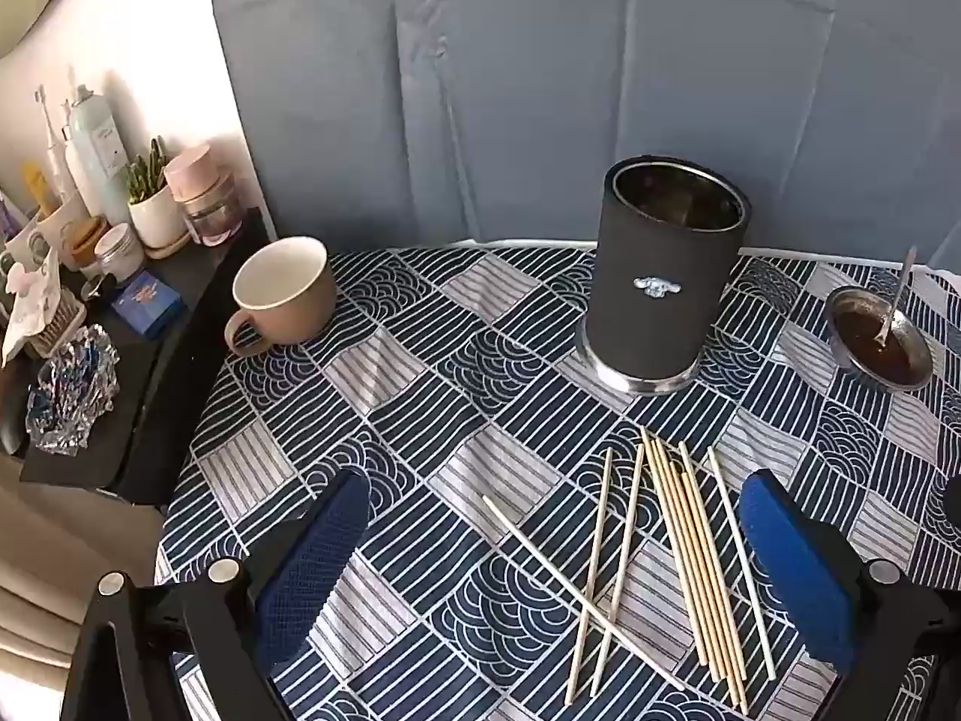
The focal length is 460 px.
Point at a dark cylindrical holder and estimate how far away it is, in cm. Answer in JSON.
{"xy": [647, 267], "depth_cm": 30.0}
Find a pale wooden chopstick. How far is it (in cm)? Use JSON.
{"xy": [621, 636], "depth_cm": 24.8}
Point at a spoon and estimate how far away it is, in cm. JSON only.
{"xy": [913, 250], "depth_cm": 44.4}
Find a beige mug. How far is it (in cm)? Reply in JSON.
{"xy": [305, 304], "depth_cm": 36.6}
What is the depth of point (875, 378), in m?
0.355
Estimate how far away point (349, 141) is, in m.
0.394
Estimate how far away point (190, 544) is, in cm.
25.7
